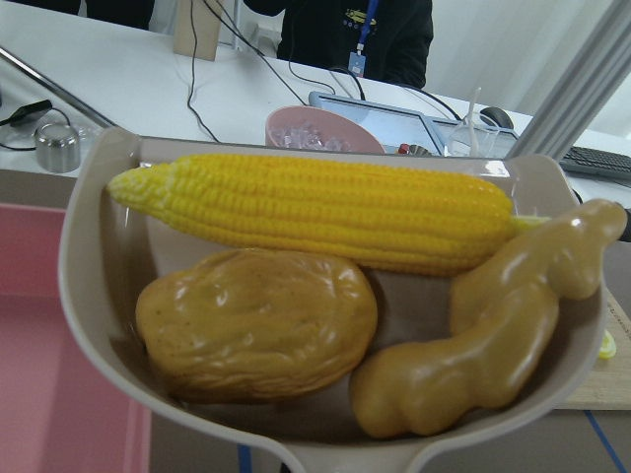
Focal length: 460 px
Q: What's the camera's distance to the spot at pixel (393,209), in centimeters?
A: 17.4
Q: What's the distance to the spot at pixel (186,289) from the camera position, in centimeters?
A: 15.8
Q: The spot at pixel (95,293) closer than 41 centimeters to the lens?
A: yes
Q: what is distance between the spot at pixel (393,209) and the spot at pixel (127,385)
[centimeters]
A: 11.0
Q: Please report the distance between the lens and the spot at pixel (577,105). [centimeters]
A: 55.4
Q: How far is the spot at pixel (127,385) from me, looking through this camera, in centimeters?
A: 14.3
